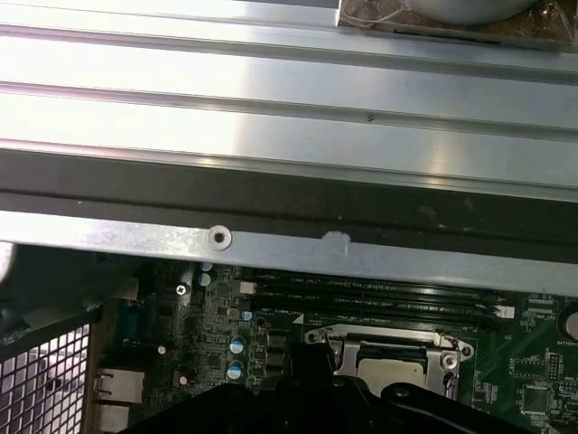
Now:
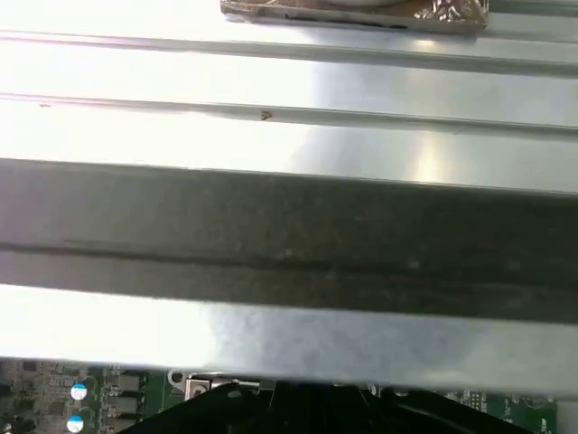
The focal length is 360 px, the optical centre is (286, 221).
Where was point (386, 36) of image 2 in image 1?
[480, 51]
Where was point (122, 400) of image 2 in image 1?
[270, 355]
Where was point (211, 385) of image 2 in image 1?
[344, 345]
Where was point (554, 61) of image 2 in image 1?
out of view
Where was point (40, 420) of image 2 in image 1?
[199, 370]
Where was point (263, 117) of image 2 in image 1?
[369, 119]
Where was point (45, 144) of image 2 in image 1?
[181, 138]
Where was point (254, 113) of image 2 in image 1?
[360, 115]
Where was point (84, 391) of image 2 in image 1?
[241, 346]
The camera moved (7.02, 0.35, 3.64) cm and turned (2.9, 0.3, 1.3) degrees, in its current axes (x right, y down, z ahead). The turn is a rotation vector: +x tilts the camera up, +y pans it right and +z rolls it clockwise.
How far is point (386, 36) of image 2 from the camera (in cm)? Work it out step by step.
Match in image 1: (480, 51)
Lens distortion: small
Corrected for the turn = (480, 51) rotated by (-2.9, -0.3, -1.3) degrees = (470, 69)
Disparity in x = 470 - 386 = 84 px
Pixels from centre = 470 - 286 = 184 px
Depth = (focal length * move right - pixels from centre * move ahead) / disparity = (360 * 7.02 - 184 * 3.64) / 84 = (2527.2 - 669.76) / 84 = 1857.44 / 84 = 22.1 cm
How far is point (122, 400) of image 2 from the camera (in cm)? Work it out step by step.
Match in image 1: (270, 355)
Lens distortion: small
Corrected for the turn = (270, 355) rotated by (-2.9, -0.3, -1.3) degrees = (271, 377)
Disparity in x = 271 - 122 = 149 px
Pixels from centre = 271 - 286 = -15 px
Depth = (focal length * move right - pixels from centre * move ahead) / disparity = (360 * 7.02 - (-15) * 3.64) / 149 = (2527.2 - (-54.6)) / 149 = 2581.8 / 149 = 17.3 cm
